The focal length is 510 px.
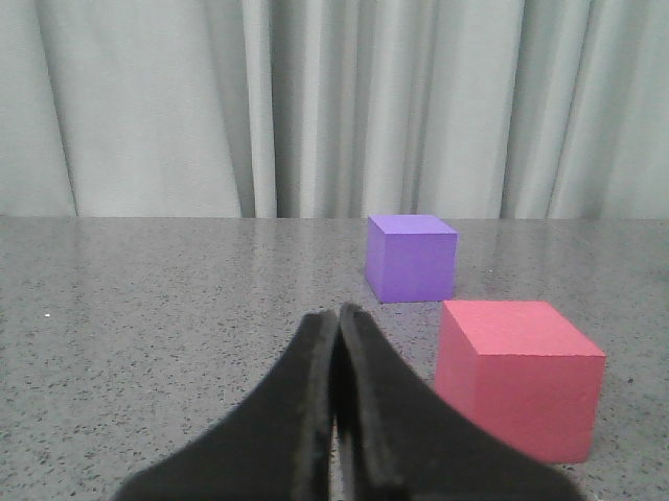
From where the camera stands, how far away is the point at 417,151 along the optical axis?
697 millimetres

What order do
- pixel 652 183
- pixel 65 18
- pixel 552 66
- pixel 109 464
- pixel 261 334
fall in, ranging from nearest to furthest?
1. pixel 109 464
2. pixel 261 334
3. pixel 65 18
4. pixel 552 66
5. pixel 652 183

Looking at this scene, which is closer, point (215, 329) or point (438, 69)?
point (215, 329)

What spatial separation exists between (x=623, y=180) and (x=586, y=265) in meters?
0.281

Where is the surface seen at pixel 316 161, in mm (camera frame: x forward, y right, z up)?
(653, -24, 84)

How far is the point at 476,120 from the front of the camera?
668 millimetres

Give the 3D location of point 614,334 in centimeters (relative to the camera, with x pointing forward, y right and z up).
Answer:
(38.3, 20.6, -8.0)

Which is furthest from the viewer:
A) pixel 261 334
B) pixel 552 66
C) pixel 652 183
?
pixel 652 183

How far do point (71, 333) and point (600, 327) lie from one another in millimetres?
384

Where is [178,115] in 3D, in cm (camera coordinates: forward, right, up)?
(61.7, -18.8, 13.4)

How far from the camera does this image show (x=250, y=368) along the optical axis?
0.318m

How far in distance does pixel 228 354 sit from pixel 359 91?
428mm

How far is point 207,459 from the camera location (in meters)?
0.062

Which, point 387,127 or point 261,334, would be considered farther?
point 387,127

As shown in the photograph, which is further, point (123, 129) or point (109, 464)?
point (123, 129)

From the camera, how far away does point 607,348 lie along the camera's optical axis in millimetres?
361

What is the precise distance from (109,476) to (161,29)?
1.648ft

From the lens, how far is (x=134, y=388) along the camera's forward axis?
0.294 meters

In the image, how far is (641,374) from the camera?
0.330 m

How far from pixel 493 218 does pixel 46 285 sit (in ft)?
1.761

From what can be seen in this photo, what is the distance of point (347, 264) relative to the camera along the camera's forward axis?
1.663ft

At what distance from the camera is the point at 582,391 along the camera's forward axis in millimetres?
237

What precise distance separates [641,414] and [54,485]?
0.982 feet
